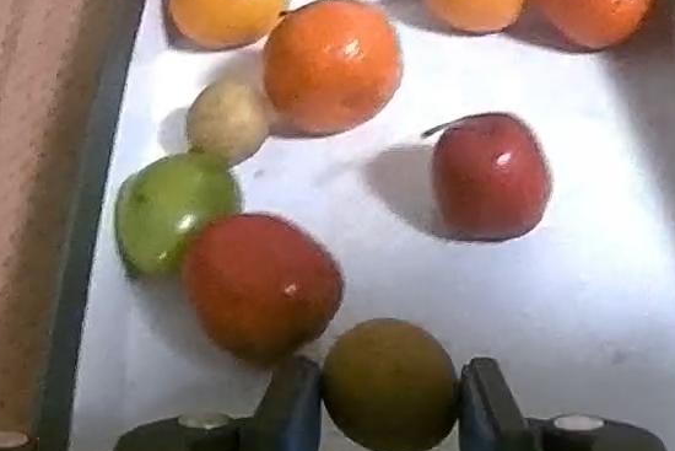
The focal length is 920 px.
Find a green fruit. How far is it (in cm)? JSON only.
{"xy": [173, 211], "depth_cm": 21.3}
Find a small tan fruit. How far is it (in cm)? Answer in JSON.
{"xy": [226, 119], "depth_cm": 24.6}
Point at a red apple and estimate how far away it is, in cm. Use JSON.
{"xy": [489, 176], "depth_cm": 21.9}
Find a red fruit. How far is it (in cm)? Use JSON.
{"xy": [259, 282], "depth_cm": 19.1}
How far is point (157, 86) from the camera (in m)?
0.272
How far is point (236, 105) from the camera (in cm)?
24.7
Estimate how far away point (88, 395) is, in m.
0.181
